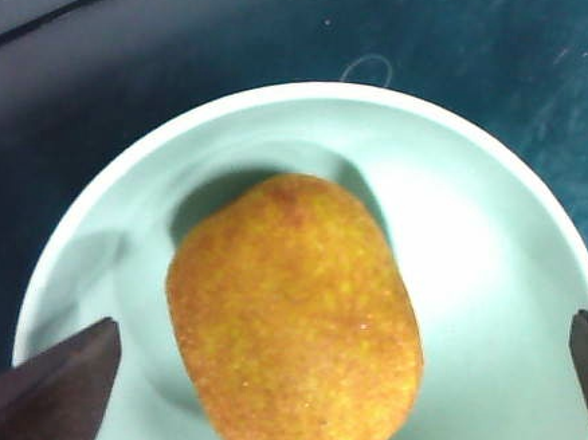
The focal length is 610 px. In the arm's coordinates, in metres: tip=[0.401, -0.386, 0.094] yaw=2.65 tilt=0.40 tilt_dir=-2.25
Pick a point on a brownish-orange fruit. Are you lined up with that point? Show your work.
Brownish-orange fruit: at (294, 321)
Spot straight below the gripper: (347, 316)
Error right in the picture ≈ -0.012 m
Error up in the picture ≈ 0.001 m
Picture right, in the arm's axes = (cos(yaw), sin(yaw)) = (cos(2.65), sin(2.65)) = (-0.882, 0.472)
Picture up, in the arm's axes = (-sin(yaw), cos(yaw)) = (-0.472, -0.882)
Move = error right · picture right + error up · picture up = -0.012 · (-0.882, 0.472) + 0.001 · (-0.472, -0.882) = (0.010, -0.007) m
Goal = tip + move = (0.401, -0.386) + (0.010, -0.007) = (0.411, -0.393) m
Distance to move = √(0.010² + (-0.007)²) = 0.012 m
Lined up (within 0.02 m)? 0.012 < 0.02, so yes
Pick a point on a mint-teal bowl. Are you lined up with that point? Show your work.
Mint-teal bowl: at (486, 251)
Spot straight below the gripper: (347, 316)
Error right in the picture ≈ 0.040 m
Error up in the picture ≈ 0.014 m
Picture right, in the arm's axes = (cos(yaw), sin(yaw)) = (cos(2.65), sin(2.65)) = (-0.882, 0.472)
Picture up, in the arm's axes = (-sin(yaw), cos(yaw)) = (-0.472, -0.882)
Move = error right · picture right + error up · picture up = 0.040 · (-0.882, 0.472) + 0.014 · (-0.472, -0.882) = (-0.042, 0.007) m
Goal = tip + move = (0.401, -0.386) + (-0.042, 0.007) = (0.359, -0.379) m
Distance to move = √((-0.042)² + 0.007²) = 0.043 m
Lined up (within 0.02 m)? 0.043 ≥ 0.02, so no
